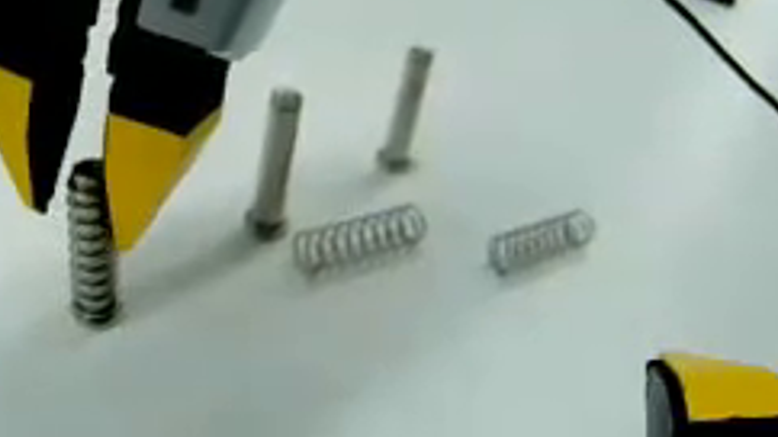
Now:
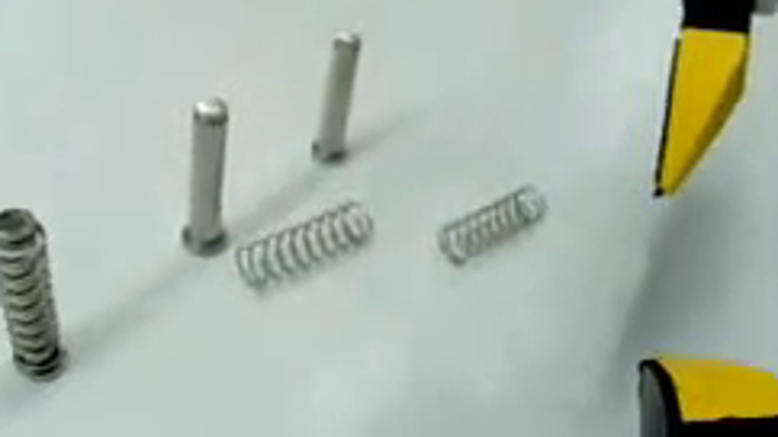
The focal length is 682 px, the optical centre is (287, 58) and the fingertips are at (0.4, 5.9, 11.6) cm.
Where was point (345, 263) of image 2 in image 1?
[395, 262]
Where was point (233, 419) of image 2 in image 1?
[273, 385]
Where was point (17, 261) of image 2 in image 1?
[92, 207]
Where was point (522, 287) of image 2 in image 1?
[563, 303]
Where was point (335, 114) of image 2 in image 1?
[403, 123]
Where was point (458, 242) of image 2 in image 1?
[505, 254]
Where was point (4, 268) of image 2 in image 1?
[78, 213]
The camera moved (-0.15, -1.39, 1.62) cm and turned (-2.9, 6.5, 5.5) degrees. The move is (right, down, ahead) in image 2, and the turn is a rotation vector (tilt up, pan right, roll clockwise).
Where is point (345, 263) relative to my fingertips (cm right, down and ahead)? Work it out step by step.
In image 1: (395, 262)
Lens distortion: small
Corrected for the turn = (395, 262) rotated by (2.9, -6.5, -5.5) degrees = (333, 215)
Shift in y = 215 − 263 = -48 px
Pixels from centre = 215 − 58 = 157 px
Depth = (focal length × move down − pixels from centre × move ahead) / shift = (682 × (-1.39) − 157 × 1.62) / (-48) = (-947.98 − 254.34) / (-48) = -1202.32 / (-48) = 25.0 cm
Right of the camera ≈ 2.2 cm
Down from the camera ≈ 7.8 cm
Offset = (right, down, depth) − fingertips = (2.2, 7.8, 25.0) − (0.4, 5.9, 11.6) = (1.8, 1.9, 13.4) cm
Between the fingers? no
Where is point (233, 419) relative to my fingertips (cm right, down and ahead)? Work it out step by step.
In image 1: (273, 385)
Lens distortion: too large to triangulate
Depth ≈ 18.0 cm
Right of the camera ≈ -1.6 cm
Down from the camera ≈ 10.6 cm
Offset = (right, down, depth) − fingertips = (-1.6, 10.6, 18.0) − (0.4, 5.9, 11.6) = (-2.0, 4.7, 6.4) cm
Between the fingers? no
